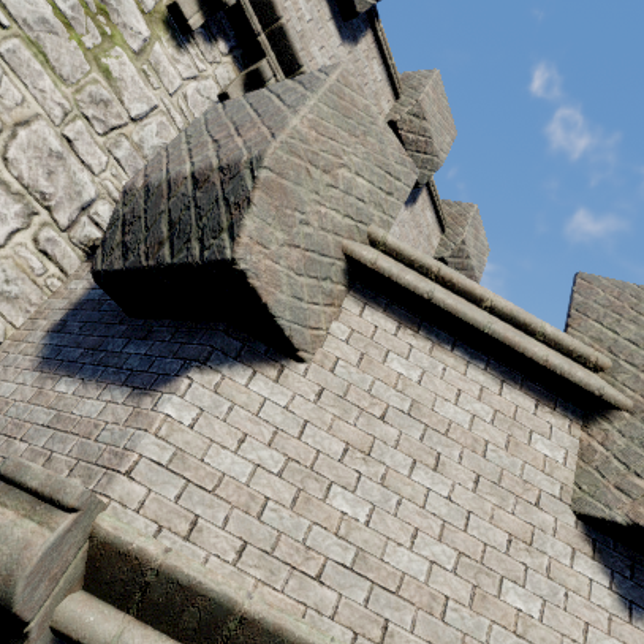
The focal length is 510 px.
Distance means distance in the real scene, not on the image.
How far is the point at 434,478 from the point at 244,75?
5.41m

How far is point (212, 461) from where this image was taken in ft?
8.79

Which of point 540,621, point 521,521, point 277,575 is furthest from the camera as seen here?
point 521,521

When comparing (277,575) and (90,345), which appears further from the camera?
(90,345)

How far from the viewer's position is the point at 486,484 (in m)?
3.07

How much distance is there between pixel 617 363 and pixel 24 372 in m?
4.32

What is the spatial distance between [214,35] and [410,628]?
6303 millimetres

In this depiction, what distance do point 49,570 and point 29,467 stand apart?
0.47 metres

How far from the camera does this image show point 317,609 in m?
2.48

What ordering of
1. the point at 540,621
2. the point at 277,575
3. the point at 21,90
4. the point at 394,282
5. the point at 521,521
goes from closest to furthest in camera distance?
the point at 277,575 < the point at 540,621 < the point at 521,521 < the point at 394,282 < the point at 21,90

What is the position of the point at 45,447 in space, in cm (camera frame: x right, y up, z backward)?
(-160, -72, -293)

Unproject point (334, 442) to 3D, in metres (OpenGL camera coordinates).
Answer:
(0.07, -0.70, -2.92)

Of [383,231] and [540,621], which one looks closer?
[540,621]

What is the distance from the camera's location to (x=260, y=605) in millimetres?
2398

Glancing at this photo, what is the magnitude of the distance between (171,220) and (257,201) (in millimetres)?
644

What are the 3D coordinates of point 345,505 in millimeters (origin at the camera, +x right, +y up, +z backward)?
(130, -1004, -2764)

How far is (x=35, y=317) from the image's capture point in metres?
4.28

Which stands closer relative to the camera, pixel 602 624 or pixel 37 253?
pixel 602 624

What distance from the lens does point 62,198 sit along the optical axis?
15.0ft

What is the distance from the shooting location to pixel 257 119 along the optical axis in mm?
3307

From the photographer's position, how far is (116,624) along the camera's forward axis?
2.32 meters

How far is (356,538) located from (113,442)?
4.60 feet

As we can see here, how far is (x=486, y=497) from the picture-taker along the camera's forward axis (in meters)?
3.03
